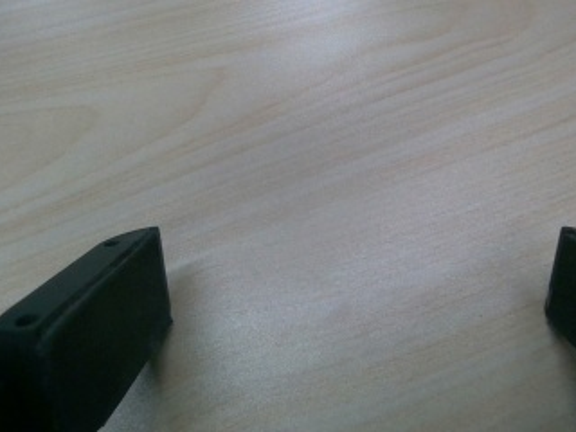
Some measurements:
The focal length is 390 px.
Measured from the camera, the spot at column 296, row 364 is 94 mm away.
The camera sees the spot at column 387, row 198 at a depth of 112 mm.
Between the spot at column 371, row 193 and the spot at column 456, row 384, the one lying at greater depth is the spot at column 371, row 193.
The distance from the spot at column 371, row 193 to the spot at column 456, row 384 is 54 mm.
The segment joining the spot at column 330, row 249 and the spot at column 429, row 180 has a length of 37 mm.
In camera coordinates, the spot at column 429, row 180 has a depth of 114 mm.
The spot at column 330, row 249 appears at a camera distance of 106 mm.
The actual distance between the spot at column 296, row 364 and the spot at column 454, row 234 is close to 56 mm.
